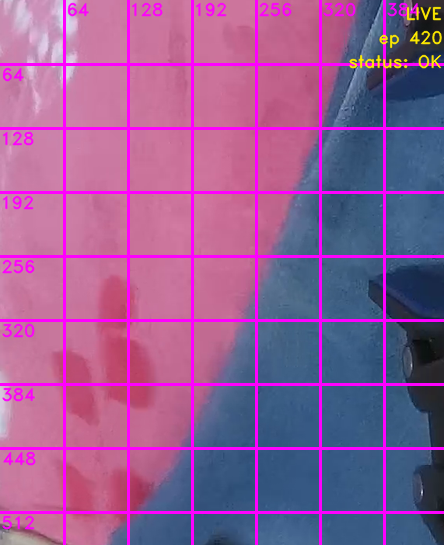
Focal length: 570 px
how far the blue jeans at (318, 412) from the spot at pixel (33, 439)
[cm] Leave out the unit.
28.9
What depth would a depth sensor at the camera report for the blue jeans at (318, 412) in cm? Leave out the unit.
19.3
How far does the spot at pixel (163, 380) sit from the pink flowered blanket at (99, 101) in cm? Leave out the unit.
13.7
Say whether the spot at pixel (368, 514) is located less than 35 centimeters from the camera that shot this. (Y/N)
Y.
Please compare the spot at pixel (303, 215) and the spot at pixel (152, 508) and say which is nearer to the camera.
spot at pixel (303, 215)
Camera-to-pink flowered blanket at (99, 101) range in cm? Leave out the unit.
26.3
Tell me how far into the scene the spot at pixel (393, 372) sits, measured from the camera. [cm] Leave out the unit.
17.1
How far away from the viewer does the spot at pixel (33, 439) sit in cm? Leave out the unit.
41.0
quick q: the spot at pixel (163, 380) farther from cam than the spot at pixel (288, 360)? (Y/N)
Y.
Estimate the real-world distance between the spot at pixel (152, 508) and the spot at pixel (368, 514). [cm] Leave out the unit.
12.2
